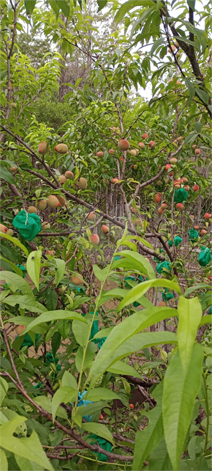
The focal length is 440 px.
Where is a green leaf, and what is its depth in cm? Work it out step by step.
Location: (187, 327)
Edges: (184, 371), (191, 298)
Apparent size = sqrt((191 - 184)^2 + (371 - 298)^2) = 73 px
Real size ≈ 8.9 cm
Depth = focal length * real size / apparent size = 440 * 8.9 / 73 = 53.6 cm
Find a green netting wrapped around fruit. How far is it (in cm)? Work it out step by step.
Location: (27, 224)
Edges: (18, 213), (35, 236)
Apparent size = sqrt((35 - 18)^2 + (236 - 213)^2) = 29 px
Real size ≈ 8.1 cm
Depth = focal length * real size / apparent size = 440 * 8.1 / 29 = 122.9 cm
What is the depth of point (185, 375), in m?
0.53
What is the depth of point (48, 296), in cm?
118.3
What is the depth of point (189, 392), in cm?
52.6
